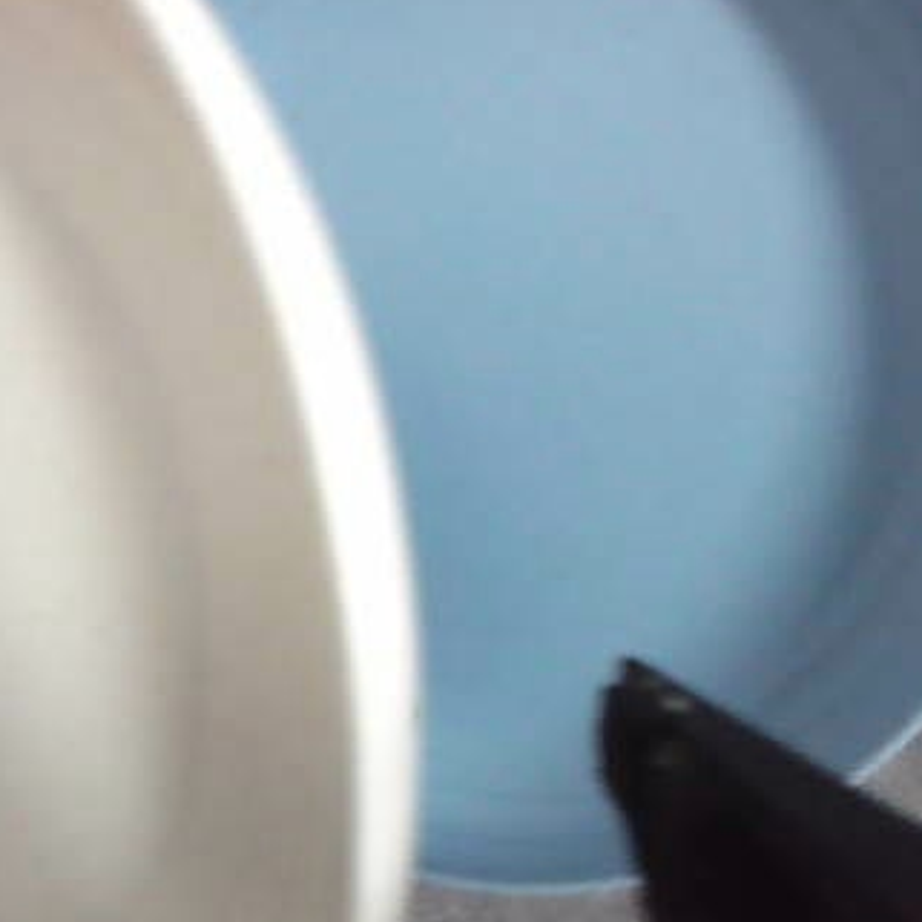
**Question:** What lateral offset do the fingertips have to make up to be aligned with the blue plate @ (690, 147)?
**Answer:** From here, 7.5 cm to the right.

**Question:** camera view, up or down, to get the fingers pointed at the blue plate
**Answer:** I'd say up.

**Question:** Suppose you drive the end effector forward by 30 cm. Would you still come up short of the blue plate?
**Answer:** No

